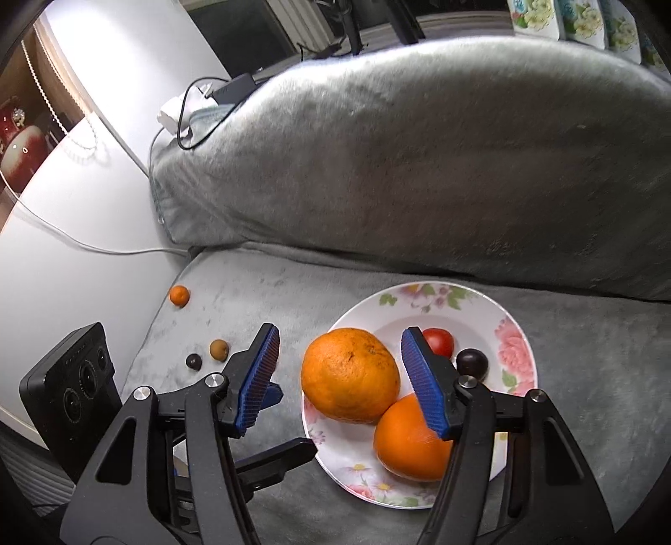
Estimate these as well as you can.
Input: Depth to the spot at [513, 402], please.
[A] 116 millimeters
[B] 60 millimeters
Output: B
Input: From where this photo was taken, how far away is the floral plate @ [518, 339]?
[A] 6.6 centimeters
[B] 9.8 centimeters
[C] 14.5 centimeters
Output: C
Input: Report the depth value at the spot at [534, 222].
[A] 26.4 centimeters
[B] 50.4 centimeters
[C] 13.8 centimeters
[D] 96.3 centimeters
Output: C
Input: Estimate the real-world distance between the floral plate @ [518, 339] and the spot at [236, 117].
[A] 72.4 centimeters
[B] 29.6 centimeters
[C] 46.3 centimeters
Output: B
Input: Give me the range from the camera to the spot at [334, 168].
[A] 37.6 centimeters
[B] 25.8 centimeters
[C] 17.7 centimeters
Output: C
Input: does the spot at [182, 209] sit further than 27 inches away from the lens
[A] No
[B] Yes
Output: A
